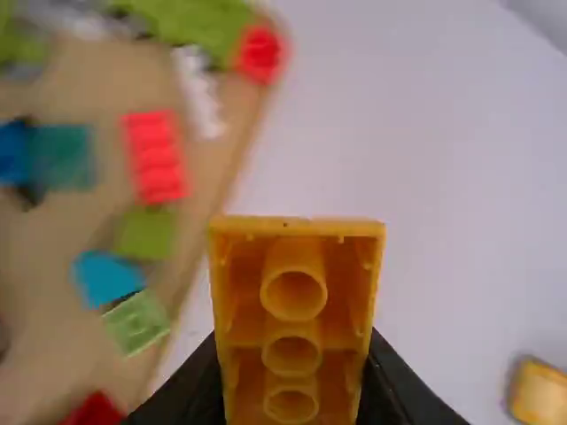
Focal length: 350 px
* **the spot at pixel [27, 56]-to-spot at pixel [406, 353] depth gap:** 0.077 metres.
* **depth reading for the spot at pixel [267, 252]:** 0.070 metres.
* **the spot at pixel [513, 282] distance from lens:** 0.339 metres.
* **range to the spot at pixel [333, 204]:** 0.285 metres.
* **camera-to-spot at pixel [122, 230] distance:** 0.212 metres.
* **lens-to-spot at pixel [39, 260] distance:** 0.221 metres.
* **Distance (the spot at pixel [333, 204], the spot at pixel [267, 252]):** 0.219 metres.
